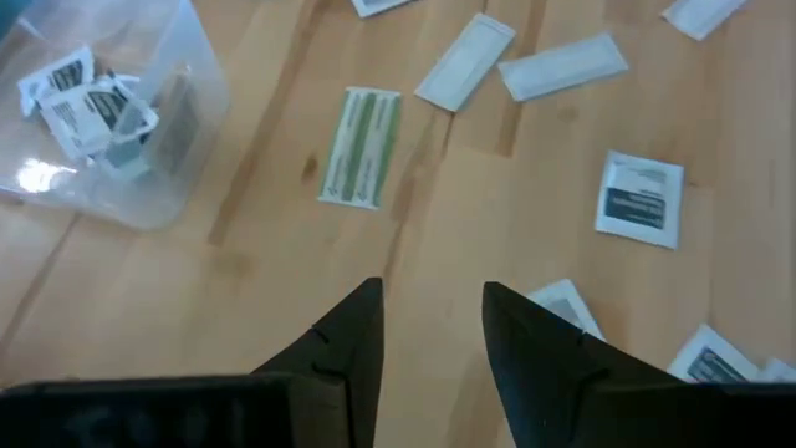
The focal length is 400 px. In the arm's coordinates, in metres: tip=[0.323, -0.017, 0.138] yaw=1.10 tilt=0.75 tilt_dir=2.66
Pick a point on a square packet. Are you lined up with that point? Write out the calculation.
Square packet: at (641, 197)
Spot straight below the gripper: (417, 350)
Error right in the image: about 0.144 m
Error up in the image: about 0.092 m
Image right, in the arm's axes = (cos(yaw), sin(yaw)) = (cos(1.10), sin(1.10)) = (0.454, 0.891)
Image up, in the arm's axes = (-sin(yaw), cos(yaw)) = (-0.891, 0.454)
Move = error right * image right + error up * image up = 0.144 * (0.454, 0.891) + 0.092 * (-0.891, 0.454) = (-0.017, 0.170) m
Target = tip + move = (0.323, -0.017) + (-0.017, 0.170) = (0.306, 0.153) m
Distance to move = sqrt((-0.017)^2 + 0.170^2) = 0.171 m
Lined up (within 0.02 m)? 0.171 >= 0.02, so no
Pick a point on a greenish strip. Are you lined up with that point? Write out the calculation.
Greenish strip: at (362, 144)
Spot straight below the gripper: (417, 350)
Error right in the image: about -0.036 m
Error up in the image: about 0.133 m
Image right, in the arm's axes = (cos(yaw), sin(yaw)) = (cos(1.10), sin(1.10)) = (0.454, 0.891)
Image up, in the arm's axes = (-sin(yaw), cos(yaw)) = (-0.891, 0.454)
Move = error right * image right + error up * image up = -0.036 * (0.454, 0.891) + 0.133 * (-0.891, 0.454) = (-0.135, 0.028) m
Target = tip + move = (0.323, -0.017) + (-0.135, 0.028) = (0.188, 0.011) m
Distance to move = sqrt((-0.135)^2 + 0.028^2) = 0.138 m
Lined up (within 0.02 m)? 0.138 >= 0.02, so no
